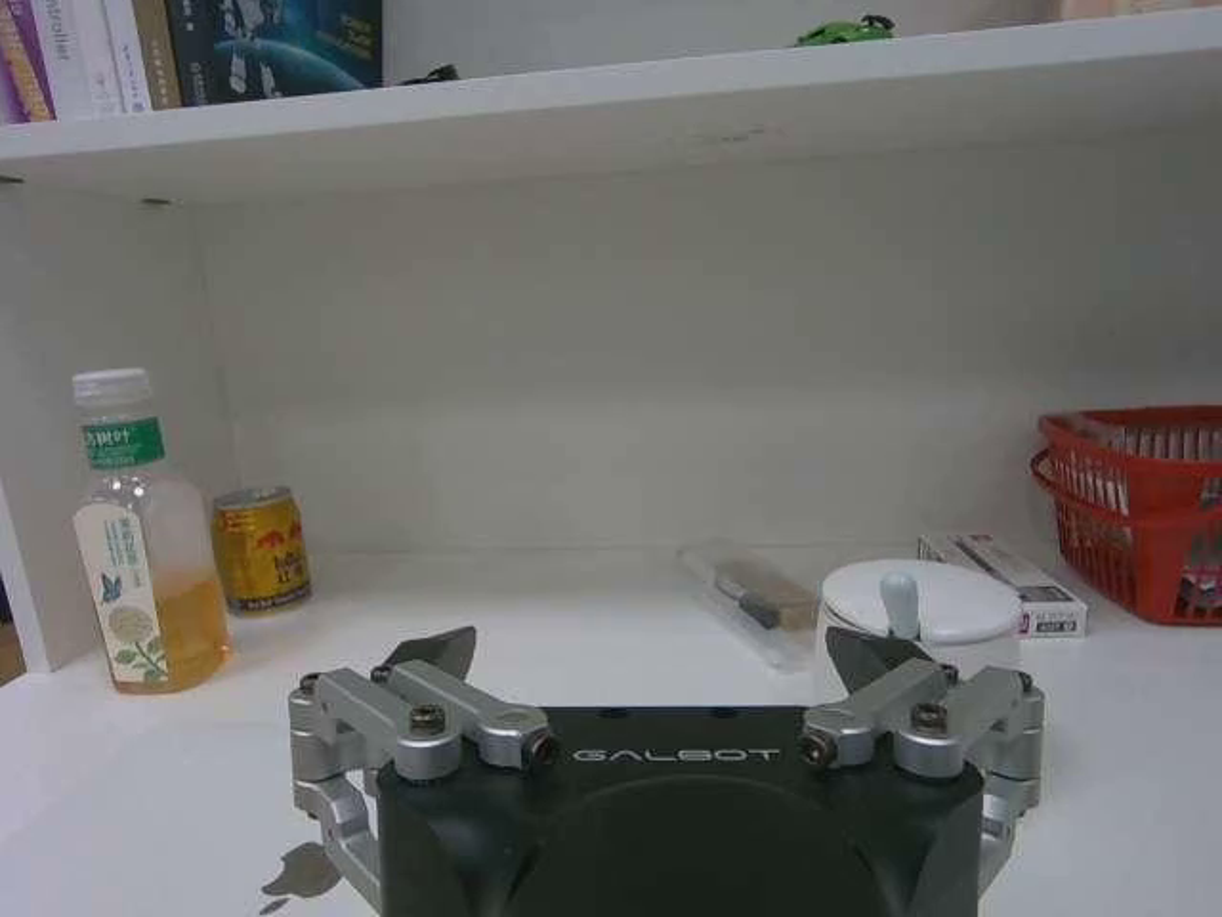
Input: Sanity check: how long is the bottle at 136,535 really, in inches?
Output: About 8.0 in.
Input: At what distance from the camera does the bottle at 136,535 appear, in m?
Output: About 0.449 m.
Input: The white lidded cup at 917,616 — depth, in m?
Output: About 0.296 m.
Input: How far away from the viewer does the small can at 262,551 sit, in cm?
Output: About 57.5 cm.
